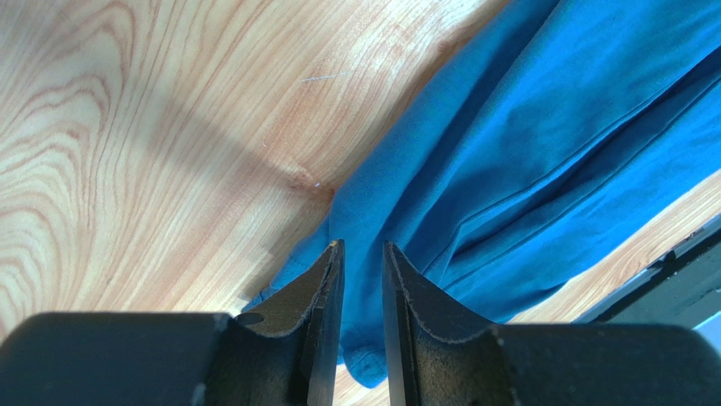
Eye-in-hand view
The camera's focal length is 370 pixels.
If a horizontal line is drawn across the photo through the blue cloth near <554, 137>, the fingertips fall below it.
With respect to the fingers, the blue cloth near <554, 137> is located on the right.
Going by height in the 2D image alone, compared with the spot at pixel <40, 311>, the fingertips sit higher.
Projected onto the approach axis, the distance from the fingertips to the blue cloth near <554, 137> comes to 0.060 m.
